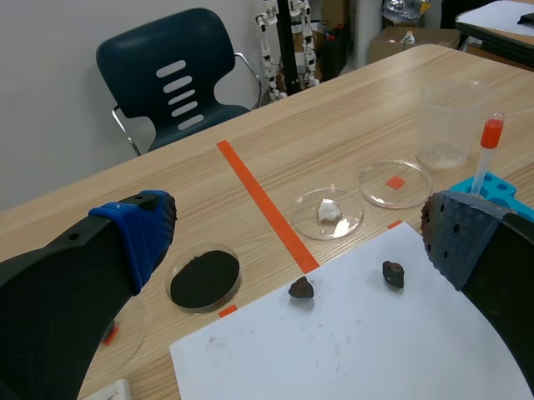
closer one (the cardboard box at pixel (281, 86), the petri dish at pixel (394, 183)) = The petri dish
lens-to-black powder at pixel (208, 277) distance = 37.8 cm
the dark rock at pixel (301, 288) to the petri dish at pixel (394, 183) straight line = 20.2 cm
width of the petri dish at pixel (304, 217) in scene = 8.8 cm
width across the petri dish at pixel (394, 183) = 9.0 cm
